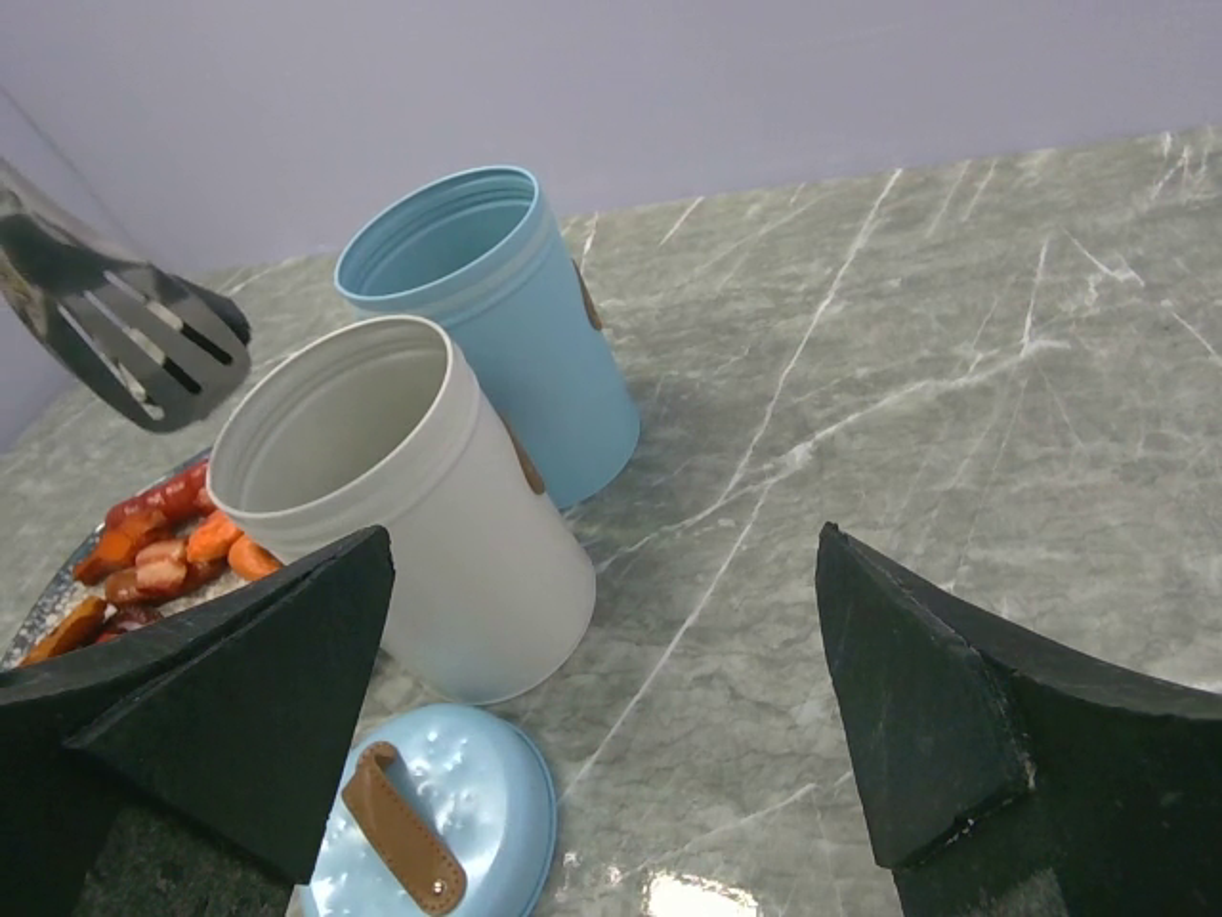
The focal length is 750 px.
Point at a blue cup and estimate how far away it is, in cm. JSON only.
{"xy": [485, 297], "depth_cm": 32.9}
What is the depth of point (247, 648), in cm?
9.4
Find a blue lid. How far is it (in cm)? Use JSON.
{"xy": [468, 772], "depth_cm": 30.6}
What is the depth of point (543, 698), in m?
0.349
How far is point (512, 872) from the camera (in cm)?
28.3
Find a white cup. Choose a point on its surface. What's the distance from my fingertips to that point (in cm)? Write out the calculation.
Where the fingertips would meet: at (598, 547), depth ≈ 14.9 cm
White cup: at (375, 428), depth ≈ 34.1 cm
Forward = object depth - fingertip depth = 34.1 - 14.9 = 19.2 cm
Right of the fingertips ≈ -10.8 cm
Down from the fingertips ≈ -3.0 cm
Distance = sqrt(forward^2 + right^2 + down^2) = sqrt(19.2^2 + (-10.8)^2 + (-3.0)^2) = 22.2 cm
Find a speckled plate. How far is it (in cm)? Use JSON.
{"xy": [62, 593], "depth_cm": 48.9}
